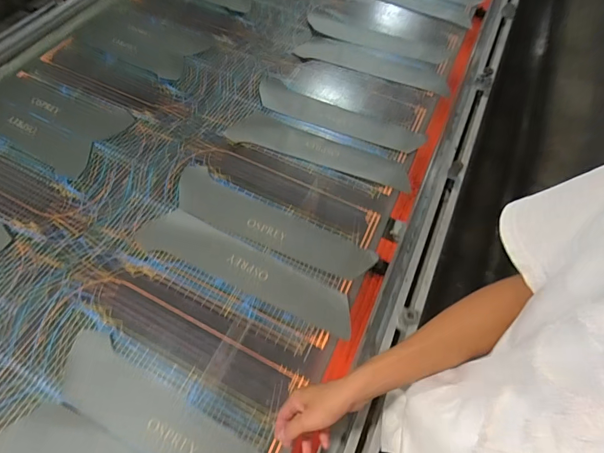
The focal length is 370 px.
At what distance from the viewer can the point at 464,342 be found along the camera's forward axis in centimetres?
45.9

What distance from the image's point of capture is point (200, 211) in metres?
0.772

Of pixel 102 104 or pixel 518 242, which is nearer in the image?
pixel 518 242

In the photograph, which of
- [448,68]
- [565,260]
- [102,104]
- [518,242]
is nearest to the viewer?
[565,260]

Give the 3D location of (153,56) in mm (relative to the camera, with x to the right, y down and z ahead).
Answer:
(-421, -481, 1004)

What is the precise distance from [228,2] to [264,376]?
1.175 metres

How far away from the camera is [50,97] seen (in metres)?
0.904

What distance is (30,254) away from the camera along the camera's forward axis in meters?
0.690

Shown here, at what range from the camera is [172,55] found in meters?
1.021

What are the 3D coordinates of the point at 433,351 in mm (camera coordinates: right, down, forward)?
(161, 155, 466)

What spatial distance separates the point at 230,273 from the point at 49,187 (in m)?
0.458

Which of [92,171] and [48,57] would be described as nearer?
[92,171]

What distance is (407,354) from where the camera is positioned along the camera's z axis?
1.548ft

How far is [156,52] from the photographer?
101.6 centimetres

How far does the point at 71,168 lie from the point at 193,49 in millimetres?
529

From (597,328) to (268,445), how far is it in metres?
0.485

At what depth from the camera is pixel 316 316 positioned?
0.696 meters

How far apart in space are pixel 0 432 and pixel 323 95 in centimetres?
100.6

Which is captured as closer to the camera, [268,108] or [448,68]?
[268,108]

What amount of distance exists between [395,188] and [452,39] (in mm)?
811

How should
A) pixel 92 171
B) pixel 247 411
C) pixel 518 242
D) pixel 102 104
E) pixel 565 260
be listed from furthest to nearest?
pixel 102 104 → pixel 92 171 → pixel 247 411 → pixel 518 242 → pixel 565 260

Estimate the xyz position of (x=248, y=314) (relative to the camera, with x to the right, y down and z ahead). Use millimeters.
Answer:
(-101, 165, 680)

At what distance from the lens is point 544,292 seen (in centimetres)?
36.0
